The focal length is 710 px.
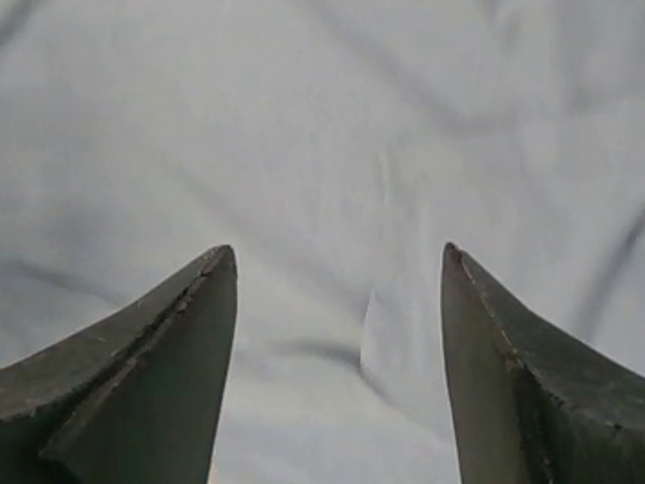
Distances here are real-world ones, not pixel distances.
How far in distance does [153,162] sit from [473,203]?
0.664ft

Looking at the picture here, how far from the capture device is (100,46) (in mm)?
448

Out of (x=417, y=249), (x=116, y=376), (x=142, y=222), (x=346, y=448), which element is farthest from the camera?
(x=142, y=222)

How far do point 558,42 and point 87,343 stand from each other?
27.9 cm

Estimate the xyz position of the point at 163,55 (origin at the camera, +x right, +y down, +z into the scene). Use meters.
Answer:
(-0.095, -0.112, 0.425)

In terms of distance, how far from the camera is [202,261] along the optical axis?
0.134 m

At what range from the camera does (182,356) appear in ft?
0.356

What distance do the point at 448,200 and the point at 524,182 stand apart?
3.9 cm

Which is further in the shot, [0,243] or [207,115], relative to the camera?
[0,243]

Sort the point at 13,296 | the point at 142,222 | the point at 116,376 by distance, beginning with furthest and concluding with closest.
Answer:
the point at 13,296 > the point at 142,222 > the point at 116,376

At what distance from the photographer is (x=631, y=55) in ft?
0.988

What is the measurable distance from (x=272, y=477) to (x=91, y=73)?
0.272 meters

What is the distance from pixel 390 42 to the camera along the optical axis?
0.354 m

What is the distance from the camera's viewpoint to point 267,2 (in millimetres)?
386

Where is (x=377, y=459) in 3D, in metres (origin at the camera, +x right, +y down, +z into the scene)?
(0.030, 0.115, 0.388)

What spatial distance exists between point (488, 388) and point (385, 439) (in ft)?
1.001

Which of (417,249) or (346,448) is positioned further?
(346,448)

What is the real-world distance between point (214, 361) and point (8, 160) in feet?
1.397

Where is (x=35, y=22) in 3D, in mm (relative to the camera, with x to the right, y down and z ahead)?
(-193, -147, 474)

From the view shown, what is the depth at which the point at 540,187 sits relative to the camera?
328 mm

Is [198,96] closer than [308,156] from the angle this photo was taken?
No

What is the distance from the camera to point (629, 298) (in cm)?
31.6

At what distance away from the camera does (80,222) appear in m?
0.473
